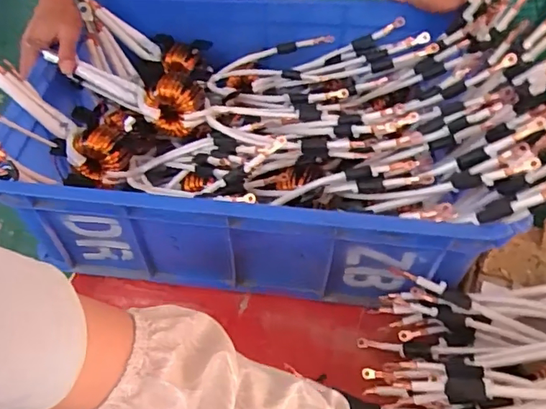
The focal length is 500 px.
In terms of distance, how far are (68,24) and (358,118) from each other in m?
0.45

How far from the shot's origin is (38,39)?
2.251 ft

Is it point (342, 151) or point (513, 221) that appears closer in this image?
point (513, 221)

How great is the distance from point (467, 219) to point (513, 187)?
0.06 metres

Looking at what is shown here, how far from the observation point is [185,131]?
27.52 inches

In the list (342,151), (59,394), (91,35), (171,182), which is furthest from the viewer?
(91,35)

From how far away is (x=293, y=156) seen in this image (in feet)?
2.27

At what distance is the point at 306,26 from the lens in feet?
2.64

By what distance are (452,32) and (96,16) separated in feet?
1.74

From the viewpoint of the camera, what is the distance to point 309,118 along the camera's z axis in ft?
2.30

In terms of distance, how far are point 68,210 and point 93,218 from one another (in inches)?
1.23

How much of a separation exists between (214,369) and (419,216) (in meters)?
0.30

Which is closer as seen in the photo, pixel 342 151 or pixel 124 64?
pixel 342 151

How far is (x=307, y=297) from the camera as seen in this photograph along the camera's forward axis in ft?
2.25

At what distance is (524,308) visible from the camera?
0.57m

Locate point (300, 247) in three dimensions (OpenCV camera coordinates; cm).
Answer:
(3.1, 5.0, 59.0)

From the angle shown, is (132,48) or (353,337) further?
(132,48)

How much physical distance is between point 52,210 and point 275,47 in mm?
445

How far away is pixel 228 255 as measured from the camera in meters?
0.63

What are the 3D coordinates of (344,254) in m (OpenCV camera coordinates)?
(0.083, 0.058, 0.596)

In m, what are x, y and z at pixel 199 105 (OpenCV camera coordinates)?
(-0.104, -0.140, 0.696)

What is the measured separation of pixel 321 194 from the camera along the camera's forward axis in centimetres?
63.6

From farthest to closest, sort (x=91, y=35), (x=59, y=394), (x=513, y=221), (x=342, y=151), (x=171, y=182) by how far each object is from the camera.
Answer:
(x=91, y=35), (x=171, y=182), (x=342, y=151), (x=513, y=221), (x=59, y=394)
